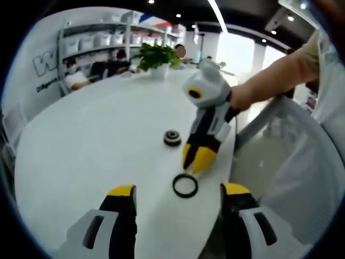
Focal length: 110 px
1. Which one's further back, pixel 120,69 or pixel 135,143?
Pixel 120,69 is the more distant one.
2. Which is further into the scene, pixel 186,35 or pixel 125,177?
It would be pixel 186,35.
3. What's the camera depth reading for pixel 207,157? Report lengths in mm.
Estimated at 174 mm.
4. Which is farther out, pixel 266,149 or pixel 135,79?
That would be pixel 266,149.
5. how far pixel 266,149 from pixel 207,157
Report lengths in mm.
About 1860 mm.
